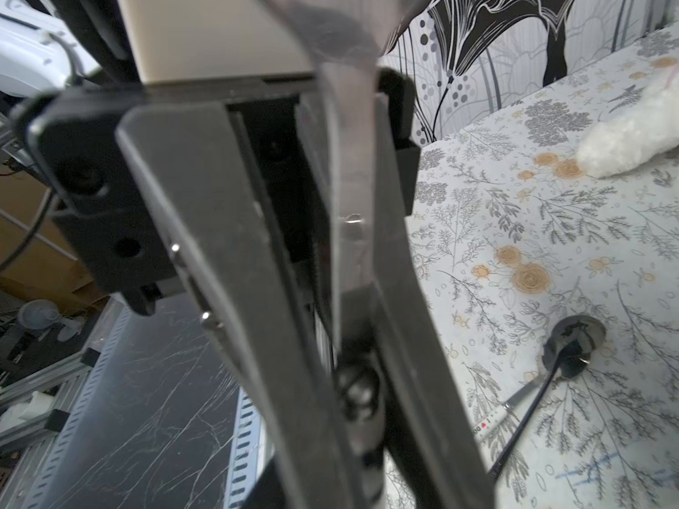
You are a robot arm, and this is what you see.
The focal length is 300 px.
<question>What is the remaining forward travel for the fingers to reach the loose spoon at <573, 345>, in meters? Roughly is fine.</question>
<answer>0.15m</answer>
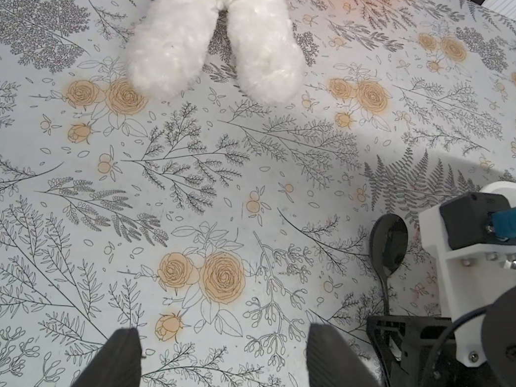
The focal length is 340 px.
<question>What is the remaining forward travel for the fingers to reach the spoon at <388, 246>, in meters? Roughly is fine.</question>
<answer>0.17m</answer>
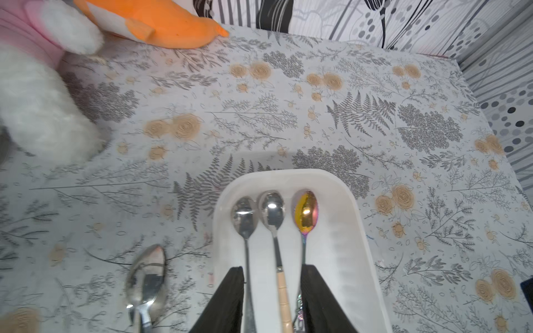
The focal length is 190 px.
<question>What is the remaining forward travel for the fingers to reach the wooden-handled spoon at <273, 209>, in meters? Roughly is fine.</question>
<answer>0.13m</answer>
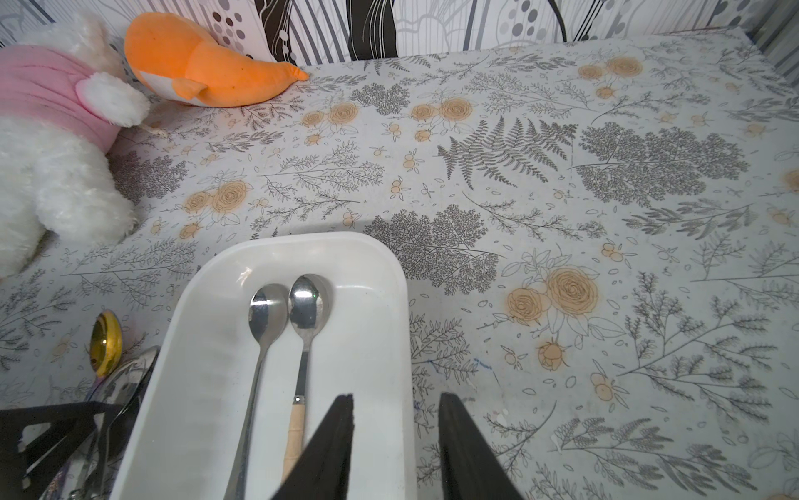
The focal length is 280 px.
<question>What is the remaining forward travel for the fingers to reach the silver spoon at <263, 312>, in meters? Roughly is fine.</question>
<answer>0.12m</answer>
